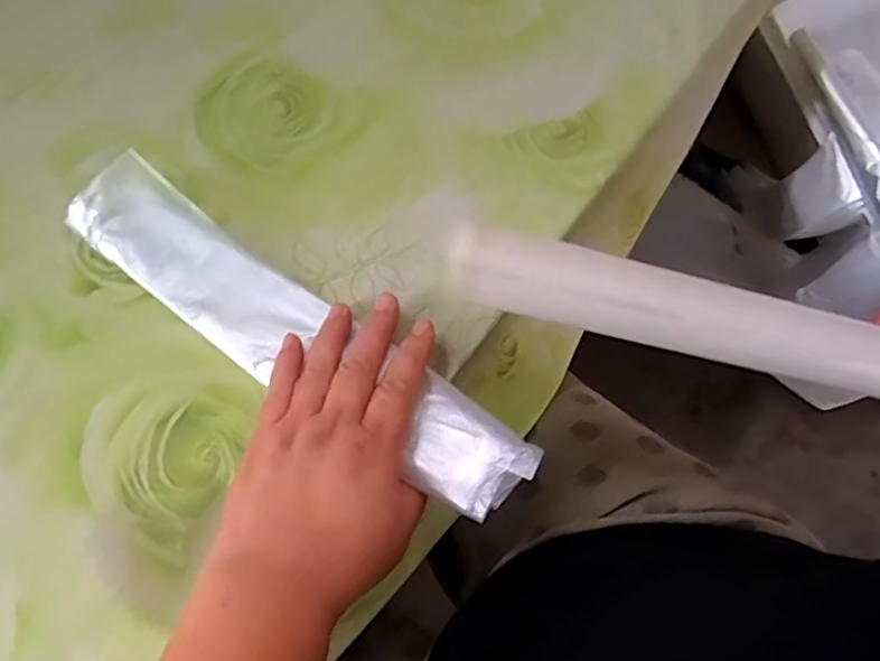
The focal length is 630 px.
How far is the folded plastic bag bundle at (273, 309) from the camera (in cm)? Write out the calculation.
Opposite edges: (87, 184), (509, 494)
Real span ≈ 31.0 cm
Span in pixels = √((509 − 87)² + (494 − 184)²) = 524 px
Depth = focal length × real span ÷ span in pixels = 630 × 31.0 ÷ 524 = 37.3 cm
